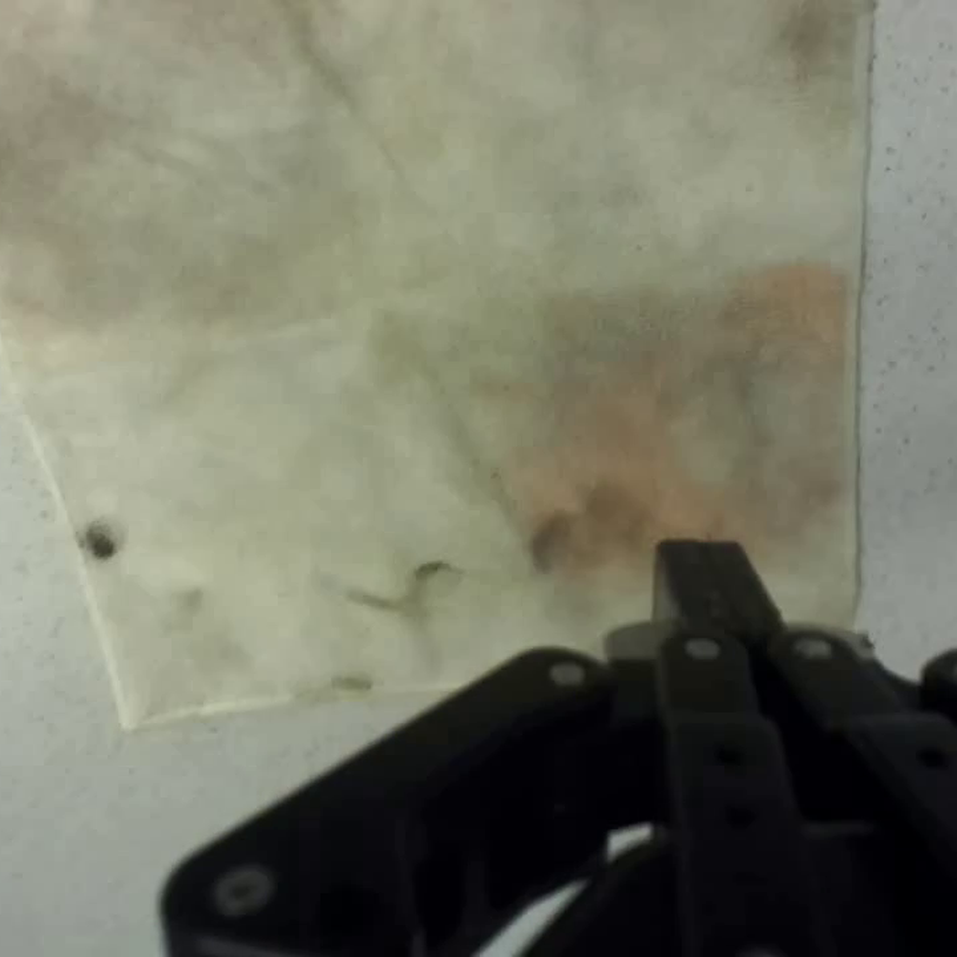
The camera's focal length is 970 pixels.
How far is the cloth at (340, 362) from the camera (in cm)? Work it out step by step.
True span ≈ 29.0 cm
Opposite edges: (8, 362), (852, 362)
Span in the image = 852 - 8 = 844 px
Depth = focal length * true span / span in the image = 970 * 29.0 / 844 = 33.3 cm
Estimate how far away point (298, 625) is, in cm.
38.0
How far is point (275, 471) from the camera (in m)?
0.351
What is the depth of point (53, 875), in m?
0.450
